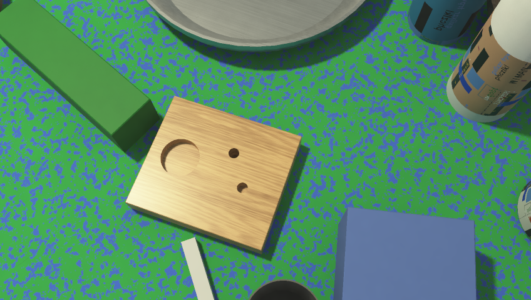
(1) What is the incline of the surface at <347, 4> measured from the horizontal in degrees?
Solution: 30
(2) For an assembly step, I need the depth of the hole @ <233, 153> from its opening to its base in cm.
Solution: 1.8
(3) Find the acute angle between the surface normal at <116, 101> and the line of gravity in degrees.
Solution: 0
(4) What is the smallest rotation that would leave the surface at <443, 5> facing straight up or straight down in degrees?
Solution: 89
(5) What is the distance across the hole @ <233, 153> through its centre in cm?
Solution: 1.0
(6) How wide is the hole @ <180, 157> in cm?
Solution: 3.5
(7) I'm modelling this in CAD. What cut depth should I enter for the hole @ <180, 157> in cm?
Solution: 0.8
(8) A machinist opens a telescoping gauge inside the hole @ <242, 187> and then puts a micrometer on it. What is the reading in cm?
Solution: 1.0
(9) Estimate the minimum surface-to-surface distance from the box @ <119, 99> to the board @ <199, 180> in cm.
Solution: 1.0
